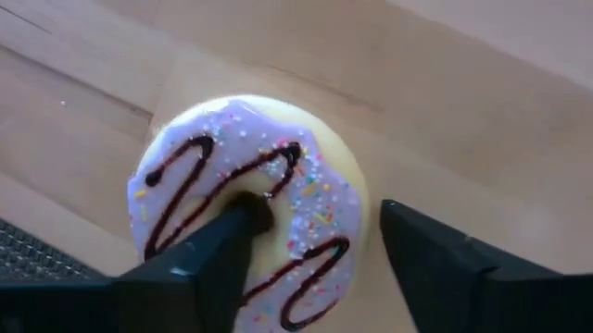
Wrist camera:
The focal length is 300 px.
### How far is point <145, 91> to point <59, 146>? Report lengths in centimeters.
~4.9 centimeters

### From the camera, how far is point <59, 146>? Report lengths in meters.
~0.133 meters

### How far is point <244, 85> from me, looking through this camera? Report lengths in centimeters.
~11.9 centimeters

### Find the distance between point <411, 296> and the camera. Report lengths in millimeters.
~87 millimeters

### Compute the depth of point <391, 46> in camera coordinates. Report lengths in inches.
~4.4 inches

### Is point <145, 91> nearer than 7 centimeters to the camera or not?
no

